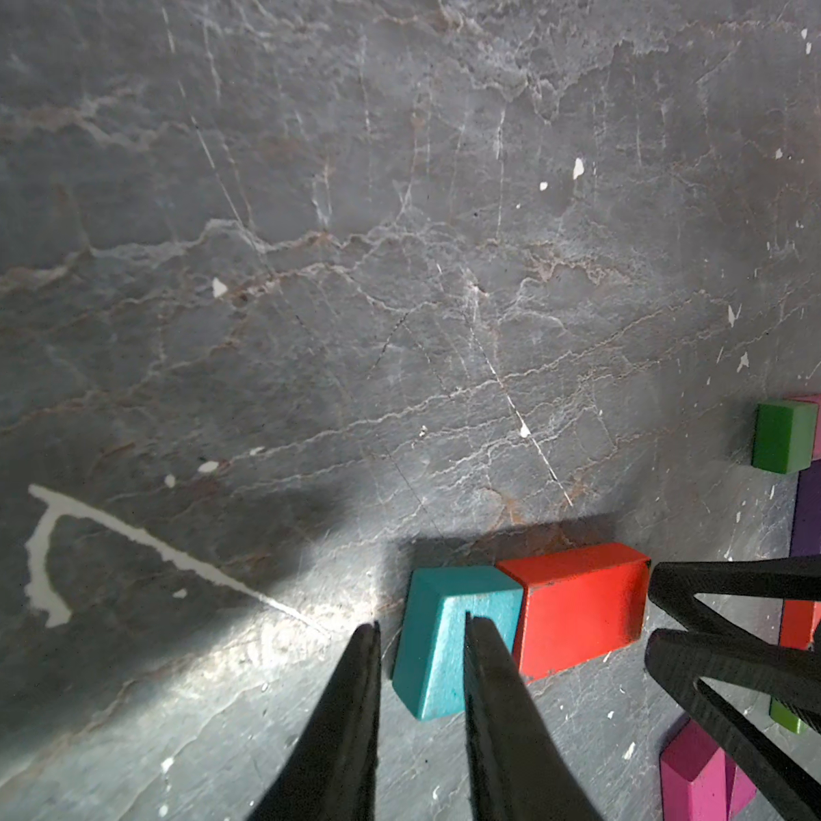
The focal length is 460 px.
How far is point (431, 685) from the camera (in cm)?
11.5
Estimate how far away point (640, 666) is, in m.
0.19
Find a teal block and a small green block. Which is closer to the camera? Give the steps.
Teal block: at (449, 591), depth ≈ 11.8 cm
Small green block: at (787, 420), depth ≈ 21.4 cm
Depths: 11.8 < 21.4
Closer: teal block
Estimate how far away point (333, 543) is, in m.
0.11
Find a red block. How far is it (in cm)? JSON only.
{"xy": [586, 585], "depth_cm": 14.2}
